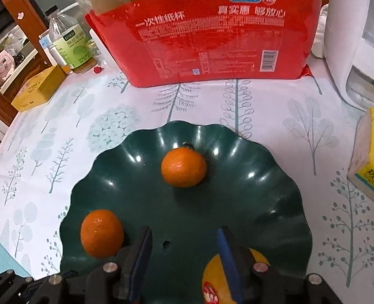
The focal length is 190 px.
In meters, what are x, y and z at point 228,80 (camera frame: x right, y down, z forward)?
(0.061, -0.105, 0.261)

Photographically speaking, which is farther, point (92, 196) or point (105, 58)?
point (105, 58)

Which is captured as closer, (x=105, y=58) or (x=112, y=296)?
(x=112, y=296)

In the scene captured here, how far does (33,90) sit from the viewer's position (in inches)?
13.36

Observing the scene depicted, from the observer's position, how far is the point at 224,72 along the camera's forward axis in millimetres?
247

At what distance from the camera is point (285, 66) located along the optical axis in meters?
0.22

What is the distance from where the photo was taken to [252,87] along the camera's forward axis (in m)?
0.25

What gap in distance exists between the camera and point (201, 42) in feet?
0.67

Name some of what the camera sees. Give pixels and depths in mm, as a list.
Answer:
- sticker [214, 300]: 94 mm
- red paper-cup pack [214, 38]: 196 mm
- dark green wavy plate [271, 185]: 154 mm

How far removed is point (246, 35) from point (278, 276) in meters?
0.23

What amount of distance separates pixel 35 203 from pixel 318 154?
0.39 m

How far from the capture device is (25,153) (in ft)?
0.95

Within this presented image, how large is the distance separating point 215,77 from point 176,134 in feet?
0.40

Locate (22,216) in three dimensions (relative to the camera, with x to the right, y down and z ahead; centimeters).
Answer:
(-27.4, 9.3, 21.3)

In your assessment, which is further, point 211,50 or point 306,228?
point 211,50

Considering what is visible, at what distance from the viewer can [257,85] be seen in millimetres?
248

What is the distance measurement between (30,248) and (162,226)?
21.9 centimetres

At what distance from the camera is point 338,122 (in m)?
0.20
